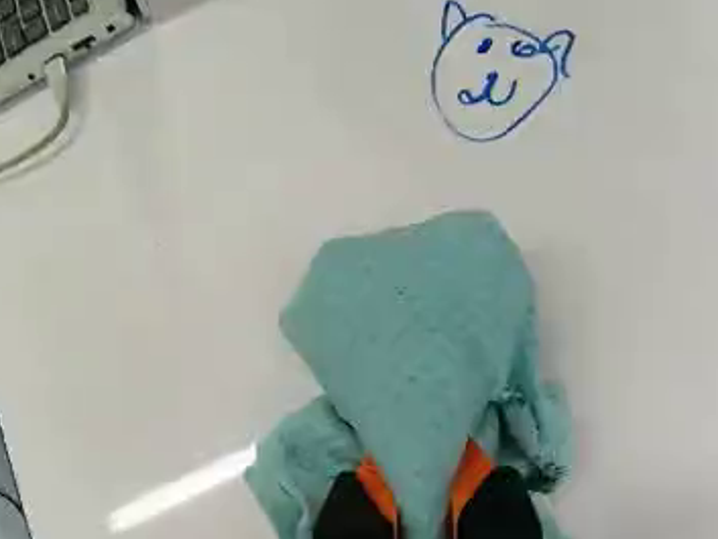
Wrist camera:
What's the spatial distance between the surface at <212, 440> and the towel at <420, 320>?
0.176 m
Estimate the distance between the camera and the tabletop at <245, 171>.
0.325 m
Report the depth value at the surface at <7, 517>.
1.173 m
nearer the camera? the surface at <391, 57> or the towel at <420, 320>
the towel at <420, 320>
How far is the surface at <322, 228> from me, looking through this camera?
0.298 m
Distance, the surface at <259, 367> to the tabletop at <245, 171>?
0.121 m
